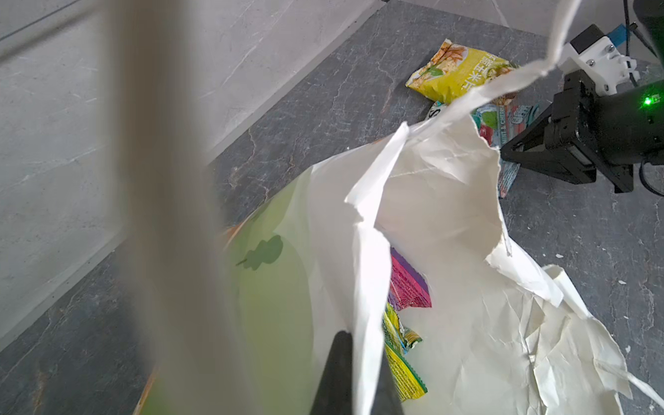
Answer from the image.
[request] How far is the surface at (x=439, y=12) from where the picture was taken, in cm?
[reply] 60.8 cm, roughly.
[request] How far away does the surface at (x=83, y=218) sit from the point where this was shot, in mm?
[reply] The surface at (x=83, y=218) sits about 436 mm away.
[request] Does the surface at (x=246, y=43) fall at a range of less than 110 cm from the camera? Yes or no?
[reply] yes
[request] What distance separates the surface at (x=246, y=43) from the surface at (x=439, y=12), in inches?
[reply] ~15.1 in
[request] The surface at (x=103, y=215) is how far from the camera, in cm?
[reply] That's 45.4 cm.
